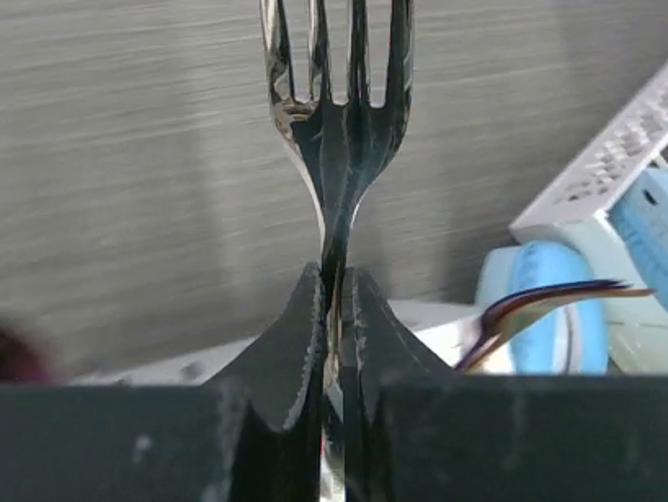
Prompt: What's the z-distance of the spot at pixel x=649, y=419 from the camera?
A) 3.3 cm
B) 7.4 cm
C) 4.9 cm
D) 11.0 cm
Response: A) 3.3 cm

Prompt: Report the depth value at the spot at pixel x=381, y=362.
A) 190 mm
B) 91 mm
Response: B) 91 mm

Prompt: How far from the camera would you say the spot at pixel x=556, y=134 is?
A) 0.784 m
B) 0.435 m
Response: B) 0.435 m

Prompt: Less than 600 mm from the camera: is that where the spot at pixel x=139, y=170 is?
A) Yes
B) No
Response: A) Yes

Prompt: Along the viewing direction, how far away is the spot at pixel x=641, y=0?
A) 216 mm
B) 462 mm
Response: B) 462 mm

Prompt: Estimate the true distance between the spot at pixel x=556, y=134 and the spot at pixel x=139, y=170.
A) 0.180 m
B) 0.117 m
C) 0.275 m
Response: C) 0.275 m

